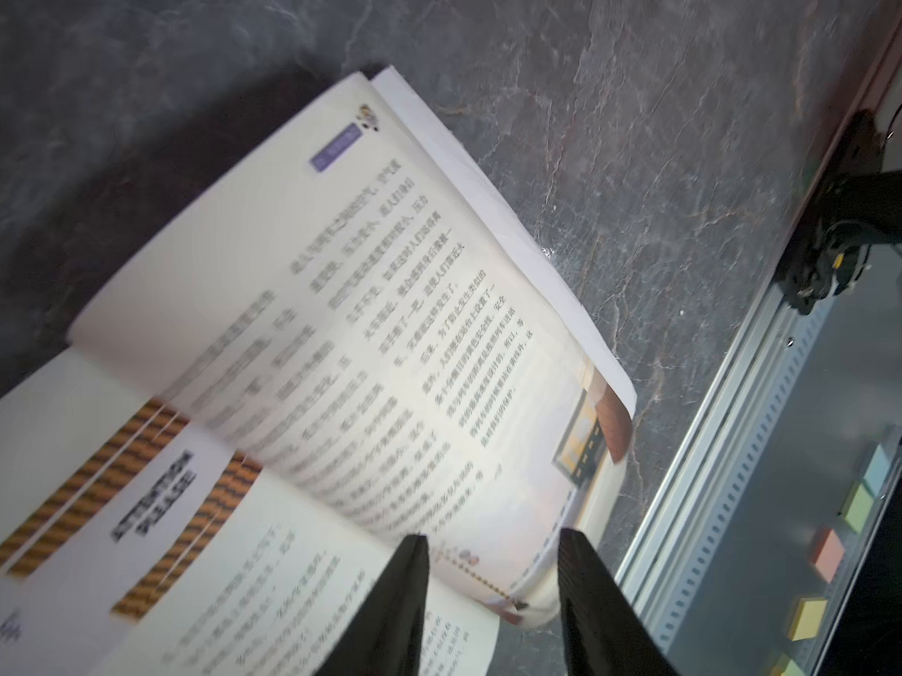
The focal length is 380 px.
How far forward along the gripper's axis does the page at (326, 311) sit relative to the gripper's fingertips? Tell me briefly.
Roughly 7.0 cm.
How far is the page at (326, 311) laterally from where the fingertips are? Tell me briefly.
Looks like 6.4 cm to the left.
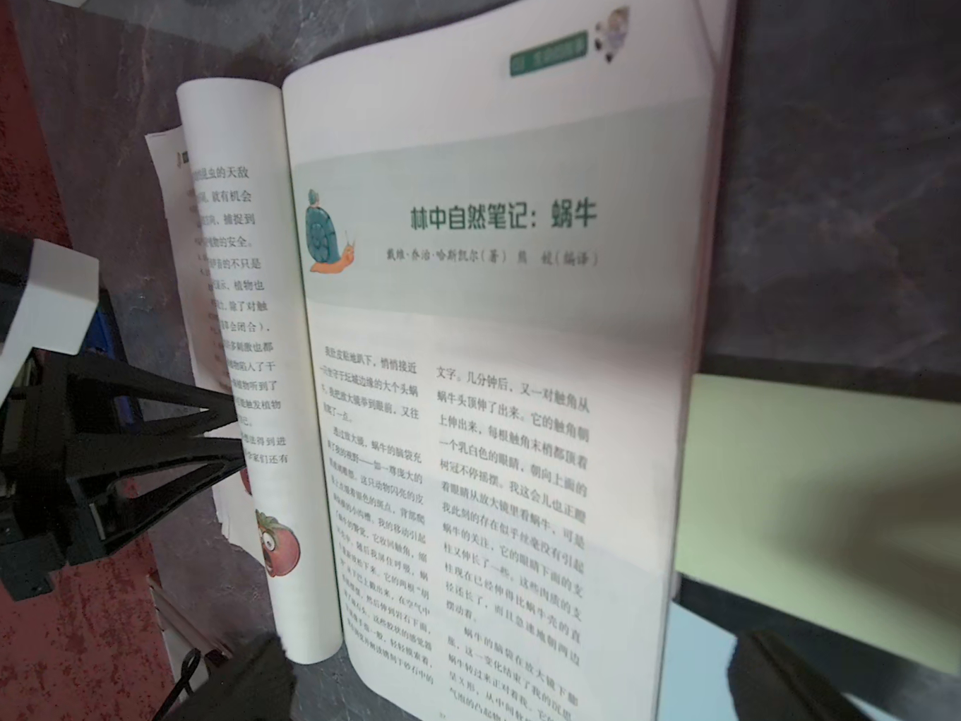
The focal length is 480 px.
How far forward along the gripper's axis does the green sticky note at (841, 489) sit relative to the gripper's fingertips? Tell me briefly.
Roughly 2.6 cm.
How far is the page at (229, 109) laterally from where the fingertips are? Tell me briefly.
Looks like 11.2 cm to the left.
